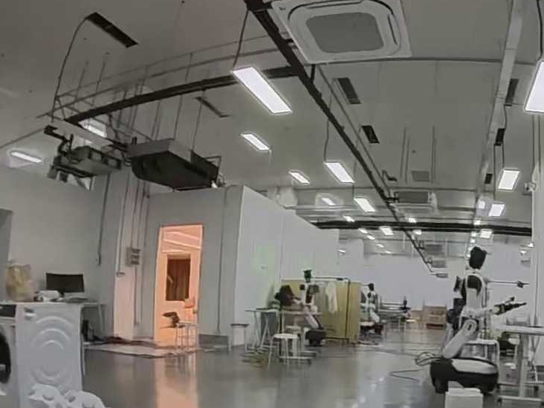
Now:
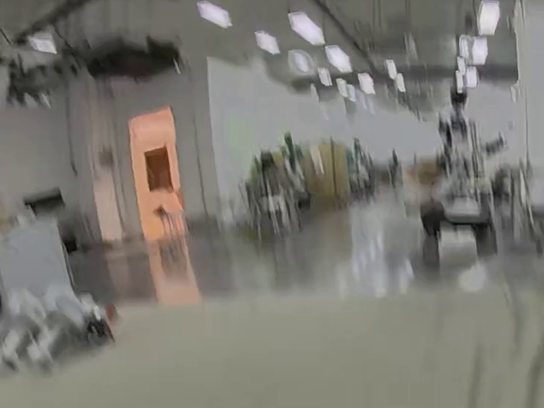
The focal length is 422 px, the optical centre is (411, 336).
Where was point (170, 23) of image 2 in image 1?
[214, 143]
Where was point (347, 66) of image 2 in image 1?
[371, 211]
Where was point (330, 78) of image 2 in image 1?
[353, 220]
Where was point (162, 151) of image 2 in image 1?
[185, 261]
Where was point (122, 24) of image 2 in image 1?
[170, 132]
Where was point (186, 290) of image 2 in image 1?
[186, 401]
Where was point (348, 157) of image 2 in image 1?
[362, 300]
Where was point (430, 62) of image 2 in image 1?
[449, 216]
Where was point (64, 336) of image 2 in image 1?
out of view
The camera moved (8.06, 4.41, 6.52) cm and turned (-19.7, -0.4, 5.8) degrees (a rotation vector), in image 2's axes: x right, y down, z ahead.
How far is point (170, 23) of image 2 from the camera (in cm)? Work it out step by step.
In image 1: (214, 143)
Lens distortion: too large to triangulate
Estimated depth ≈ 589.7 cm
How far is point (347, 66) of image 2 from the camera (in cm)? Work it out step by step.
In image 1: (371, 211)
Lens distortion: too large to triangulate
Estimated depth ≈ 680.3 cm
